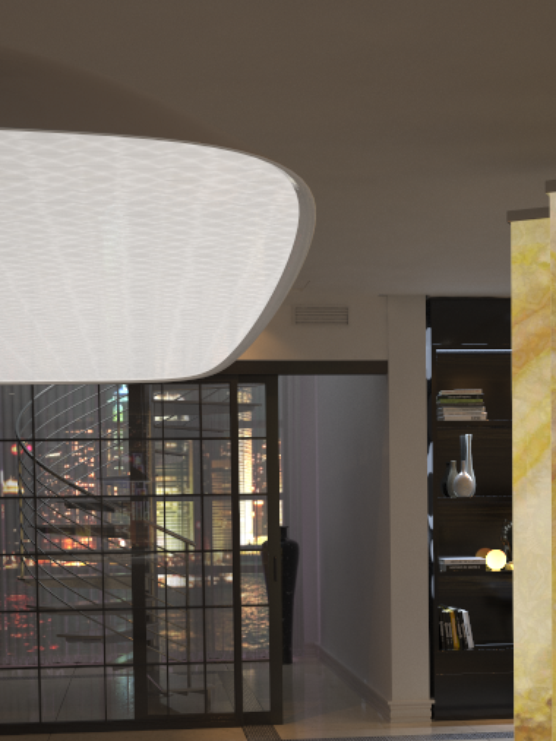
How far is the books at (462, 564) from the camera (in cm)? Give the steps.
Opposite edges: (437, 563), (486, 563)
Real span ≈ 30.9 cm
Apparent span = 486 − 437 = 49 px
Focal length ≈ 1300 px
Depth = focal length × real span / apparent span = 1300 × 30.9 / 49 = 819.8 cm
